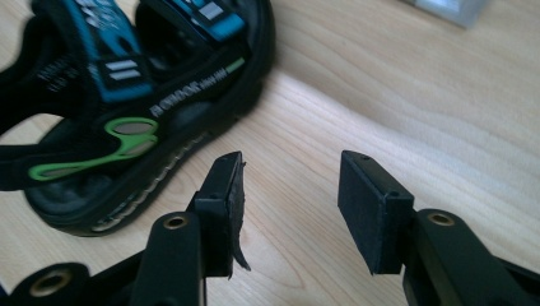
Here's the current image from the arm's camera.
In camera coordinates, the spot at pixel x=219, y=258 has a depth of 7 cm.
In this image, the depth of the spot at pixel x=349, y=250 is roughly 15 cm.
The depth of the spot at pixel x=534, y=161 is 15 cm.
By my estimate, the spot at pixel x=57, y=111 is 15 cm from the camera.
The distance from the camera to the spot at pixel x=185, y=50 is 17 cm.
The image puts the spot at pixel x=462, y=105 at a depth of 16 cm.
